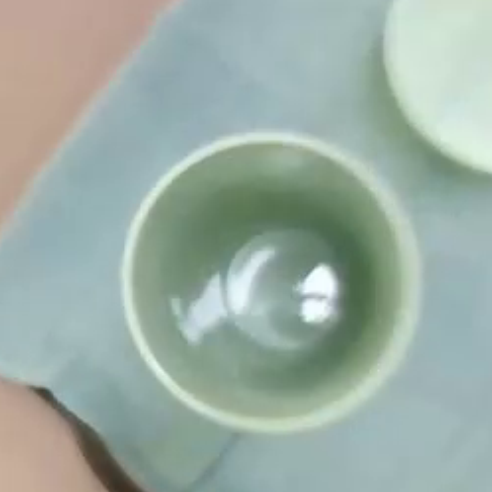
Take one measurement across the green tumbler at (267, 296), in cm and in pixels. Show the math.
Physical size ≈ 8.7 cm
Edges: (267, 139), (267, 431)
Size in pixels = 431 - 139 = 292 px
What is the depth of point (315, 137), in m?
0.363
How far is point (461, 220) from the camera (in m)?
0.351
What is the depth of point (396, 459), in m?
0.357
